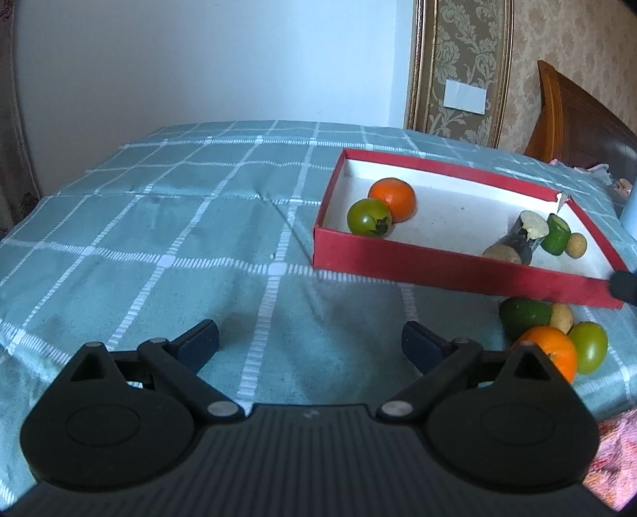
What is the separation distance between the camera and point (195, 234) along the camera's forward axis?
0.794ft

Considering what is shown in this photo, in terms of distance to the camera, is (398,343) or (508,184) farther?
(508,184)

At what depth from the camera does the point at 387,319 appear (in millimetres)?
175

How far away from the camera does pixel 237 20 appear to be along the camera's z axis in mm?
621

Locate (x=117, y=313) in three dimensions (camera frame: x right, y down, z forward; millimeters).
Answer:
(-129, 42, 165)

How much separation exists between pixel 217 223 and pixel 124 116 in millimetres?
765

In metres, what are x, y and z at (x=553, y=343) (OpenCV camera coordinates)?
(0.125, 0.048, 0.109)

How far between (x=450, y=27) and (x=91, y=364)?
1012 millimetres

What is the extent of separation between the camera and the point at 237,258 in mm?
218

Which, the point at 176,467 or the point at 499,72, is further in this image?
the point at 499,72

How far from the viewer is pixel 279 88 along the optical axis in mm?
765

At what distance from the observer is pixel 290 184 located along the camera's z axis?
0.329 metres

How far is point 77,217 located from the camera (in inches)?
10.36

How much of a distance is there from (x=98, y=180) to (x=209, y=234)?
26.4 cm

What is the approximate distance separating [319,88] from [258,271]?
758mm

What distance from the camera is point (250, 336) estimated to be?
0.161 m

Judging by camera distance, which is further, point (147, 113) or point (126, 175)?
point (147, 113)

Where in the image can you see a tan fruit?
(562,317)
